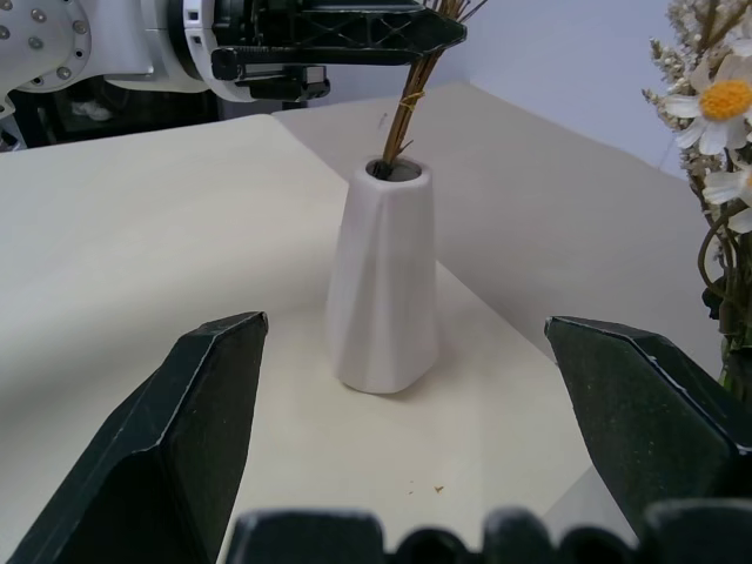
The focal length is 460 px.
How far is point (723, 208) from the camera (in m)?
0.113
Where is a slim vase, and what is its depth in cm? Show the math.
Position in the image: (382, 335)
Edge pixels: (331, 276), (435, 276)
Apparent span = 435 - 331 = 104 px
Real span ≈ 6.3 cm
Depth = focal length * real span / apparent span = 460 * 6.3 / 104 = 27.9 cm
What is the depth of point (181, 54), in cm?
21.8
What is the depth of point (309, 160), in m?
0.613
